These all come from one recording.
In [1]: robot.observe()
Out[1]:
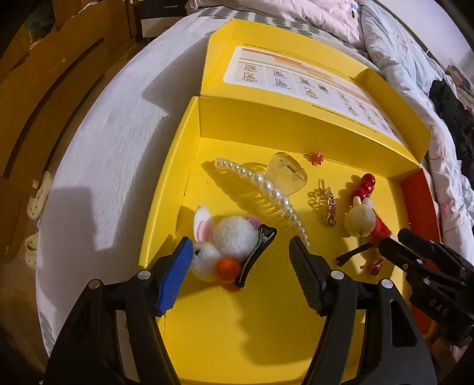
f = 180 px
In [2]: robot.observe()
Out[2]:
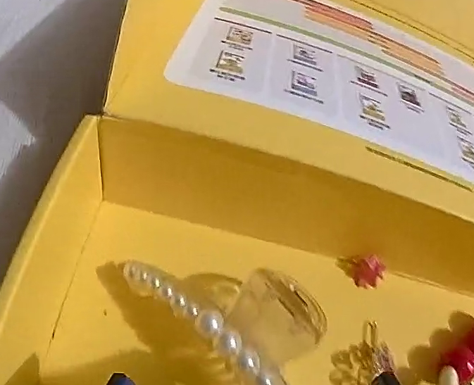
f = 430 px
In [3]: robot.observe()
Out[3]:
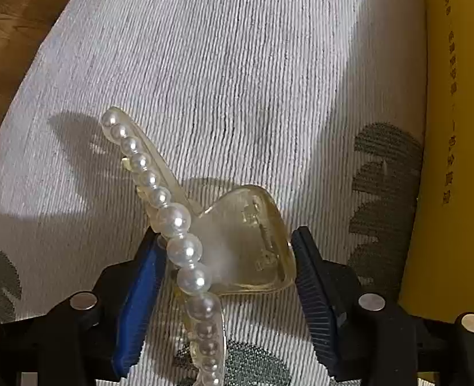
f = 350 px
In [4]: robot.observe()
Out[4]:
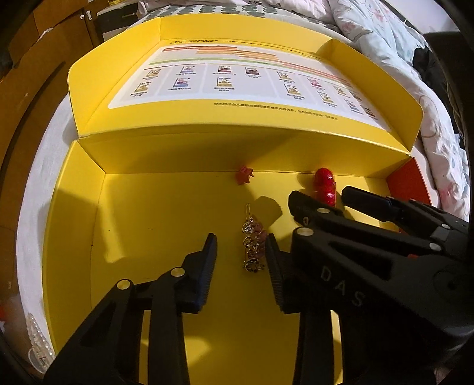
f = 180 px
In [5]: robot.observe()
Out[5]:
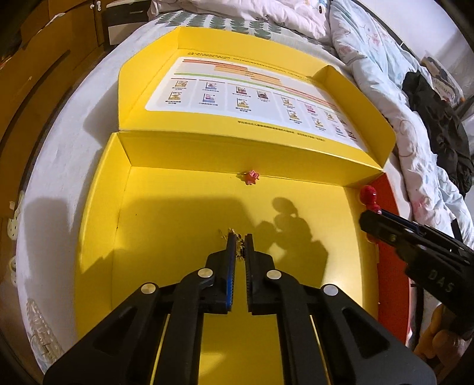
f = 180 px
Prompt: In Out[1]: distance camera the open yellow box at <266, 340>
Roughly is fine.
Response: 11 cm

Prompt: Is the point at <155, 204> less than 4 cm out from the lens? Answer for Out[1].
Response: no

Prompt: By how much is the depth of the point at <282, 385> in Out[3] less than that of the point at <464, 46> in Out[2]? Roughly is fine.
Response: 23 cm

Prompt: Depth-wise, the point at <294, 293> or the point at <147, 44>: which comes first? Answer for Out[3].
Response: the point at <294, 293>

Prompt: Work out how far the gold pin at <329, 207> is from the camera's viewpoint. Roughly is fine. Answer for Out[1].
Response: 16 cm

